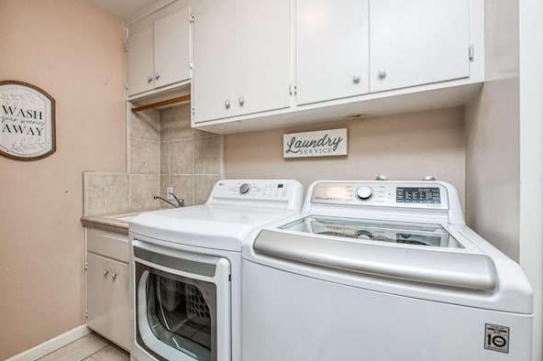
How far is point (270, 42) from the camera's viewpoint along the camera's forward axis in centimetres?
127

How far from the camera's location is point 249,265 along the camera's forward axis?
0.78m

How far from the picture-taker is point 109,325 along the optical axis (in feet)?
5.09

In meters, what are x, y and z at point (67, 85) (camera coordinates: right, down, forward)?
(-1.45, -0.68, 1.66)

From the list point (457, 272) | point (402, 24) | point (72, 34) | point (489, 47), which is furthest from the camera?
point (72, 34)

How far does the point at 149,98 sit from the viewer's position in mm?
1930

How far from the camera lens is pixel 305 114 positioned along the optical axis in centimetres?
132

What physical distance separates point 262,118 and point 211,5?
2.68 ft

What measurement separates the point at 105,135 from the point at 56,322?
1.36 metres

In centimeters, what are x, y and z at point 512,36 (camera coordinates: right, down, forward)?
(66, -40, 63)

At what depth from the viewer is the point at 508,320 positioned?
0.47 m

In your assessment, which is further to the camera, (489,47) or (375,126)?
(375,126)

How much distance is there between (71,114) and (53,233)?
0.84 m

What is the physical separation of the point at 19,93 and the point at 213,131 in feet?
3.84

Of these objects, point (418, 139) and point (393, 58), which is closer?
point (393, 58)

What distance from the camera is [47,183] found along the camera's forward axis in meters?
1.56

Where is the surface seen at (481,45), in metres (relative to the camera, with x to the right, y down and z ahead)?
(0.78, -0.50, 0.86)

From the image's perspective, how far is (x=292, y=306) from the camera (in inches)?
27.2

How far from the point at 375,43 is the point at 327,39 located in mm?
225

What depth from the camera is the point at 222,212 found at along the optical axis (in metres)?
1.24

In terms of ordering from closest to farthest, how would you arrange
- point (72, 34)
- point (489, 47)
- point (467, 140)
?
1. point (489, 47)
2. point (467, 140)
3. point (72, 34)

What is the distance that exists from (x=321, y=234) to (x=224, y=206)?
2.58 feet
